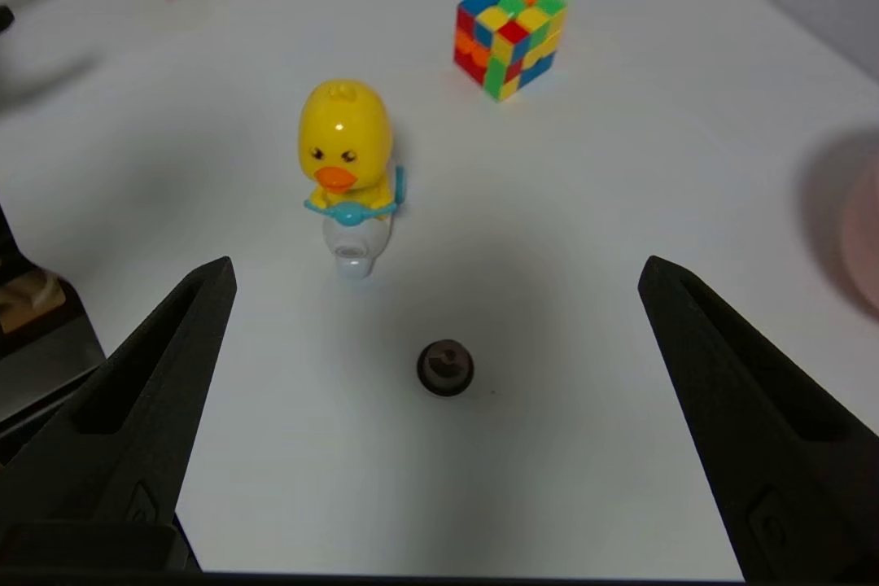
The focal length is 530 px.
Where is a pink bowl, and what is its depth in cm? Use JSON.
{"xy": [876, 210], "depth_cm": 29.3}
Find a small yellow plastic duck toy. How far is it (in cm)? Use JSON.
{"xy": [343, 123], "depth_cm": 26.2}
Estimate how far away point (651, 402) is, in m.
0.319
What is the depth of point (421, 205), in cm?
37.6
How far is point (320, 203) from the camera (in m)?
0.311
